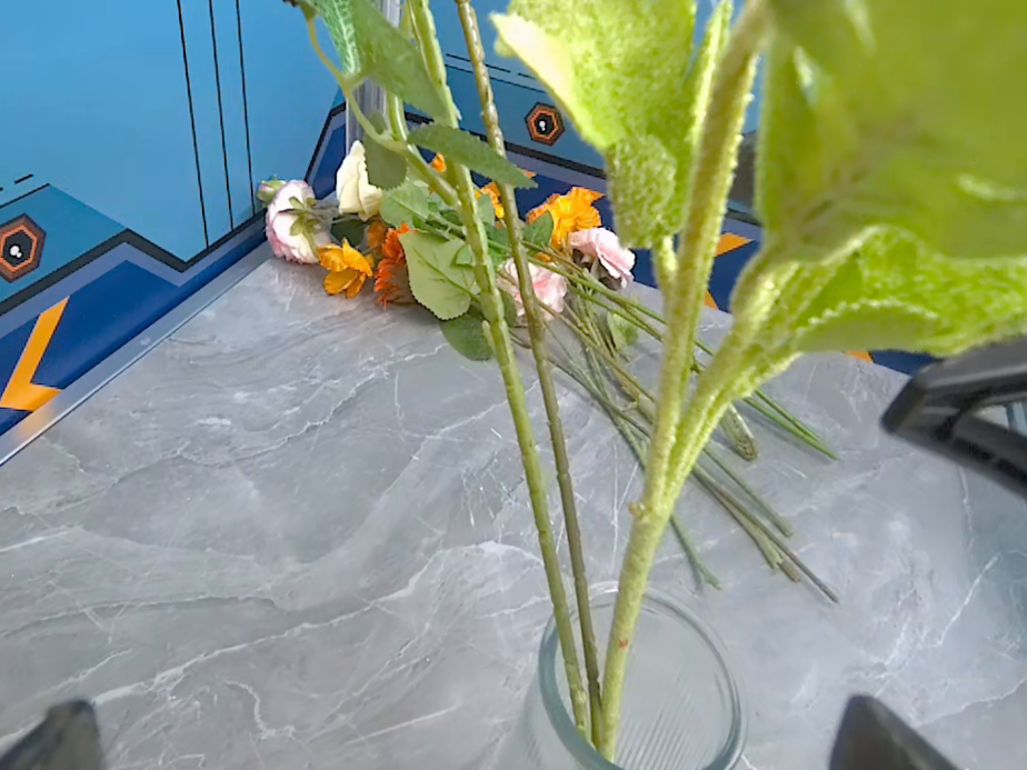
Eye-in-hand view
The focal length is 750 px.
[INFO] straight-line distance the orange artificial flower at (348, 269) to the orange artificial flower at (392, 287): 4.6 cm
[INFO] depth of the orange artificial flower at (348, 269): 71.3 cm
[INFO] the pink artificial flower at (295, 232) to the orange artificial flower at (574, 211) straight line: 28.9 cm
